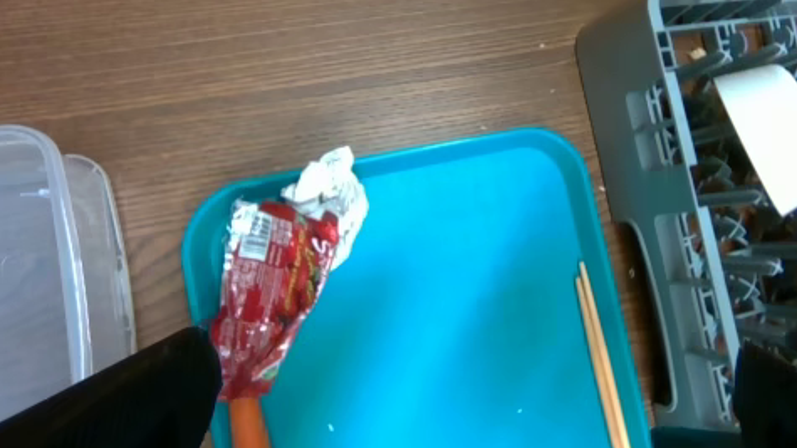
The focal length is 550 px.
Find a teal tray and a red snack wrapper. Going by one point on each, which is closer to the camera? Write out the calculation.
Teal tray: at (437, 376), depth ≈ 40.5 cm
Red snack wrapper: at (281, 247), depth ≈ 35.9 cm
Depths: 35.9 < 40.5
Answer: red snack wrapper
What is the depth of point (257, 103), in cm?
40.0
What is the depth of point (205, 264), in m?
0.367
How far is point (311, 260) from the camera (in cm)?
35.8
